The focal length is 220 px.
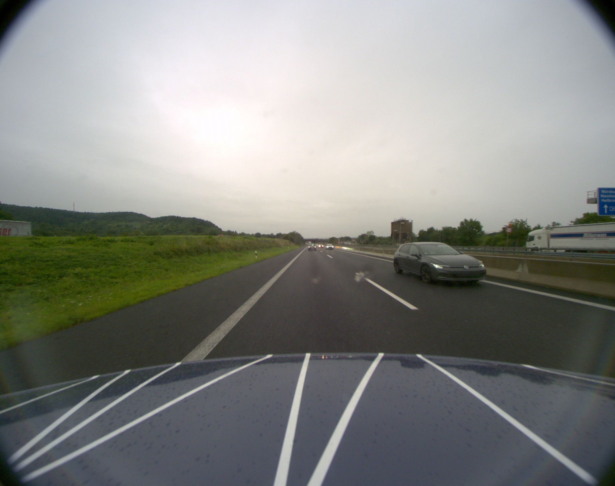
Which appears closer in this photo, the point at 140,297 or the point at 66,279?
the point at 140,297

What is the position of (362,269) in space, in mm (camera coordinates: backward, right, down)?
(-13151, 3297, 1445)

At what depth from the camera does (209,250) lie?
20612mm

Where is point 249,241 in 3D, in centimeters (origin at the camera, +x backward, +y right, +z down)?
(-3898, -1069, -62)

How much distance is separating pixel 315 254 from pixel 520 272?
1007 inches

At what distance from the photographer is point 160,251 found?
14.6 metres

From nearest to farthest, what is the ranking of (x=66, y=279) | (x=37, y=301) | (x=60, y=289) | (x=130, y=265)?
(x=37, y=301) → (x=60, y=289) → (x=66, y=279) → (x=130, y=265)

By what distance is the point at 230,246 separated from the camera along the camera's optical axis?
2681 cm

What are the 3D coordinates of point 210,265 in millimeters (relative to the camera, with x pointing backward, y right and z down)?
(-17082, -7757, 1624)

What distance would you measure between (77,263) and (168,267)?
4028 mm

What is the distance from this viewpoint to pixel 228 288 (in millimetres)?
8525

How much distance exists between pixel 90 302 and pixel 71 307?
2.25 ft

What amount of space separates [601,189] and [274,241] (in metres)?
59.0

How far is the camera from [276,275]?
11.8 m

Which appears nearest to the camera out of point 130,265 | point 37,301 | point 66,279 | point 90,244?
point 37,301

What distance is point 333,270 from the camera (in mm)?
12596

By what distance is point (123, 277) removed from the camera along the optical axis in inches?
394

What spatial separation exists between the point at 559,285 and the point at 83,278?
16.5 m

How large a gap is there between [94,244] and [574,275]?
23.8 metres

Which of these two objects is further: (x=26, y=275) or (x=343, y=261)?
(x=343, y=261)

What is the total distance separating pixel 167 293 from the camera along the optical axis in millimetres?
7906

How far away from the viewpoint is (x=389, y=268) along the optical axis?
11308 millimetres

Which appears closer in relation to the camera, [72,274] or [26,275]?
[26,275]
